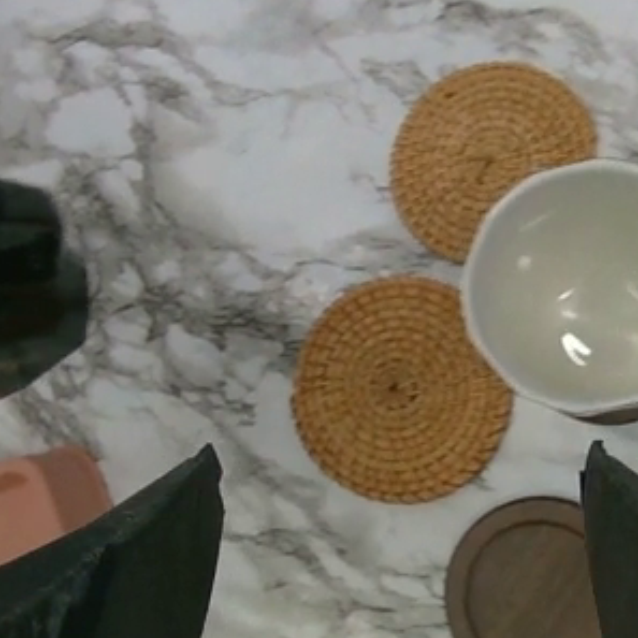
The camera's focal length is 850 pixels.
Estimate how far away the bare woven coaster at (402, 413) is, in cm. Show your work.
Actual size ≈ 10.6 cm
Edge pixels: (342, 297), (446, 492)
Size in the image = √((446 - 342)² + (492 - 297)²) = 221 px
Depth = focal length · actual size / size in the image = 850 · 10.6 / 221 = 40.8 cm
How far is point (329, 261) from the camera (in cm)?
42.0
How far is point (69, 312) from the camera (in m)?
0.315
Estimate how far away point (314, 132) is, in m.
0.429
